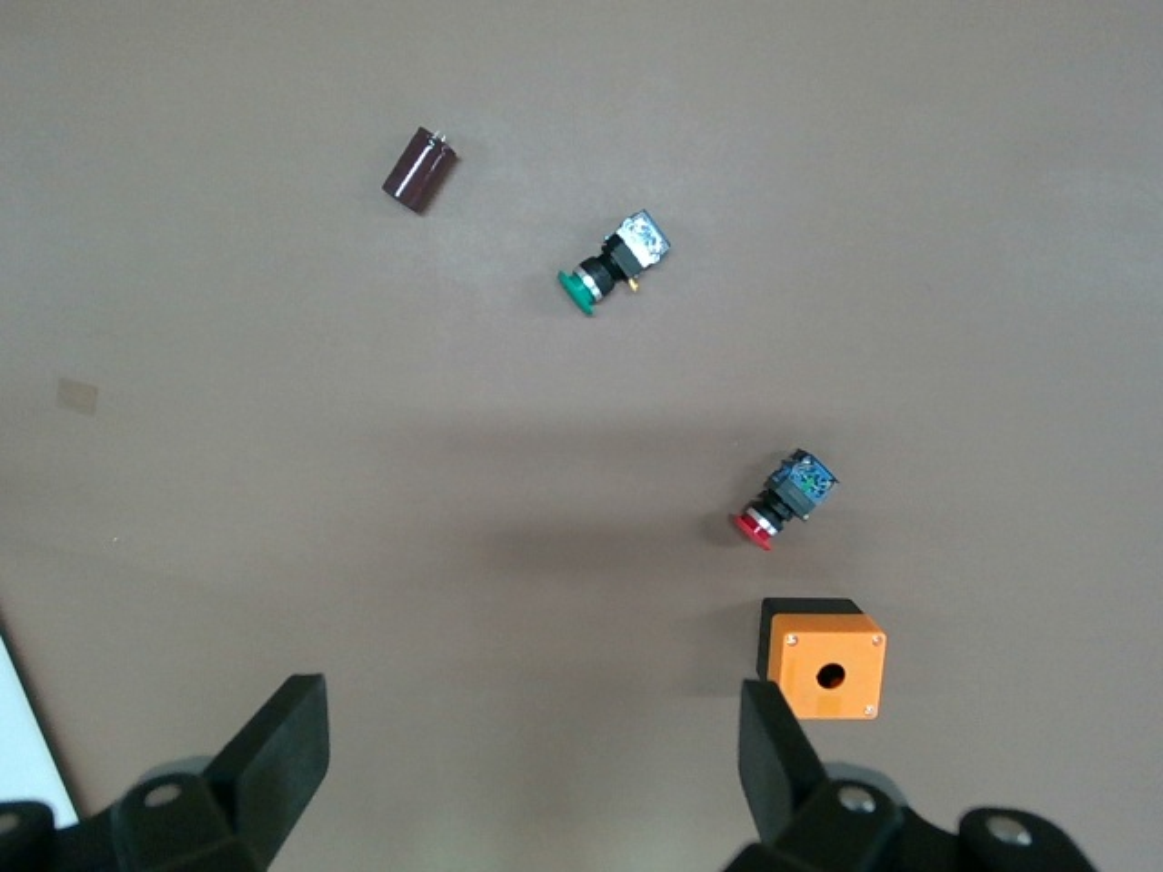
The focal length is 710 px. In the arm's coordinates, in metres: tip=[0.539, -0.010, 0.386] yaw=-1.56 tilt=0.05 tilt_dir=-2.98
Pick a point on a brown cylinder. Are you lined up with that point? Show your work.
Brown cylinder: at (426, 162)
Spot straight below the gripper: (563, 434)
Gap right in the image ≈ -0.091 m
Gap up in the image ≈ 0.196 m
Image right, in the arm's axes = (cos(yaw), sin(yaw)) = (cos(-1.56), sin(-1.56)) = (0.011, -1.000)
Image up, in the arm's axes = (-sin(yaw), cos(yaw)) = (1.000, 0.011)
Move = gap right × image right + gap up × image up = -0.091 × (0.011, -1.000) + 0.196 × (1.000, 0.011) = (0.195, 0.093) m
Goal = tip + move = (0.539, -0.010) + (0.195, 0.093) = (0.734, 0.083) m
Distance to move = √(0.195² + 0.093²) = 0.216 m
Lined up (within 0.02 m)? 0.216 ≥ 0.02, so no
